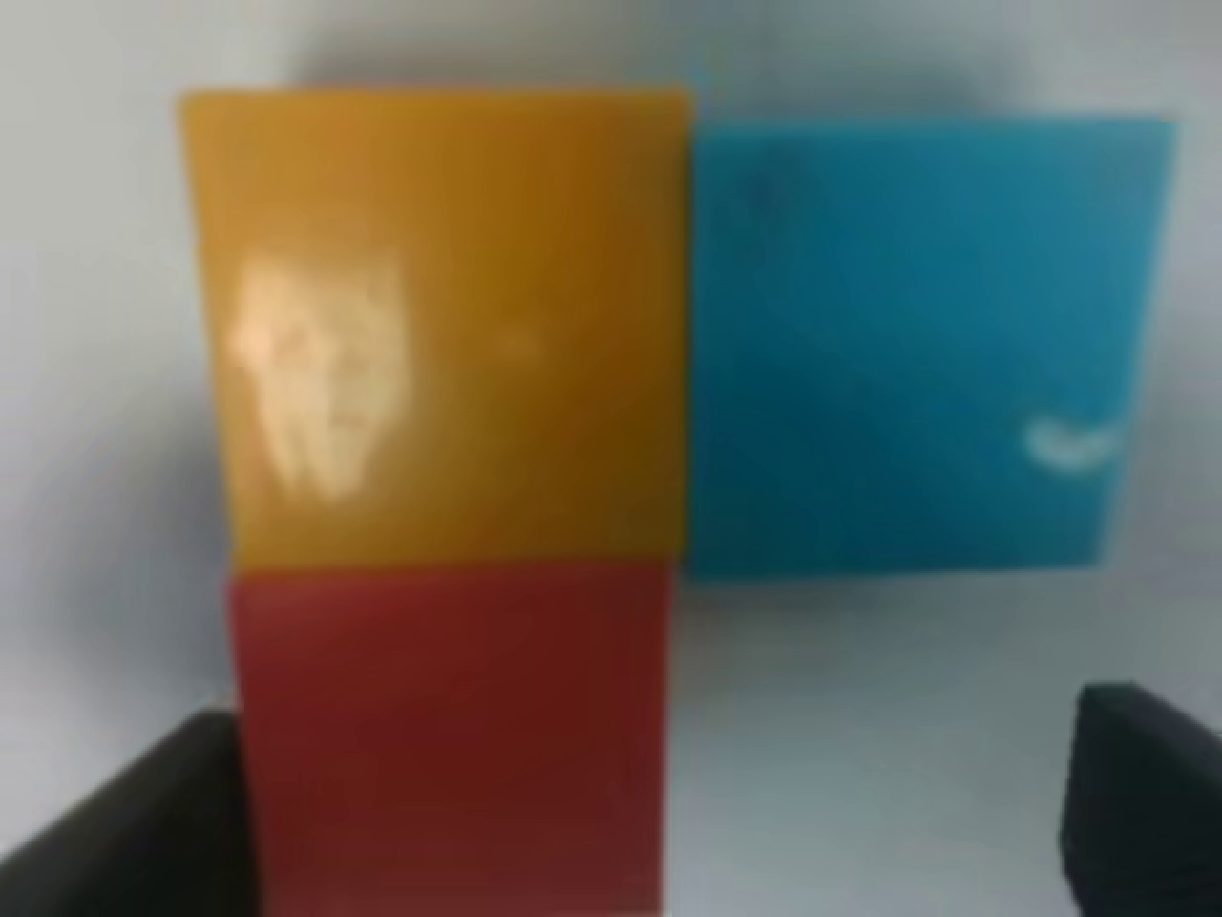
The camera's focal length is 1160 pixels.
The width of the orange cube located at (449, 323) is 4.0 cm.
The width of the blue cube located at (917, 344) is 4.1 cm.
